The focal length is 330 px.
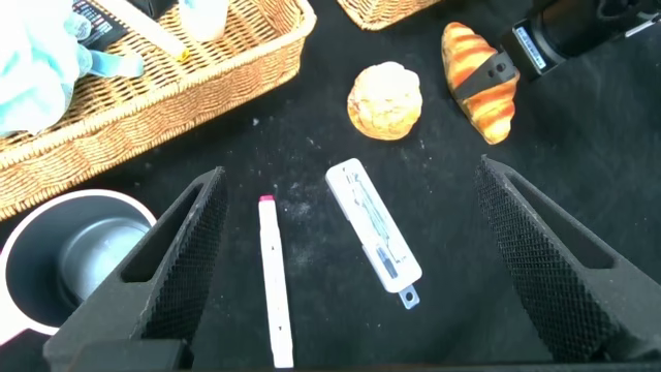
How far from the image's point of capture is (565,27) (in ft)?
0.90

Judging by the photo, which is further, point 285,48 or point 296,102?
point 296,102

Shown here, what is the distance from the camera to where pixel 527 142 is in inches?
15.85

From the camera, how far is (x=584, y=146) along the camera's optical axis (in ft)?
1.40

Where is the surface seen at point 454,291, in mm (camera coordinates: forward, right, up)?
(315, 124, -102)

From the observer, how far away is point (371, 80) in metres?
0.32

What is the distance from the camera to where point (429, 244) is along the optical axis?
325 millimetres

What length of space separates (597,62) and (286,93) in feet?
1.56

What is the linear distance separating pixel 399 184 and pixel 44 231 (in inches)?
11.37

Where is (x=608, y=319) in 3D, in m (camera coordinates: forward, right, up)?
(0.065, 0.056, -0.026)

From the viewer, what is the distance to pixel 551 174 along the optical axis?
0.40m

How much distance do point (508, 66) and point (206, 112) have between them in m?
0.28

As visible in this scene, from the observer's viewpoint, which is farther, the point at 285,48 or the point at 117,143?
the point at 285,48

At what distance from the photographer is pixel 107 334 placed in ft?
0.21

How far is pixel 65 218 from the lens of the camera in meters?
0.23

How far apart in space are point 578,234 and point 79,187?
12.45 inches

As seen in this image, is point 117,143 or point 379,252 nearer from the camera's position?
point 117,143
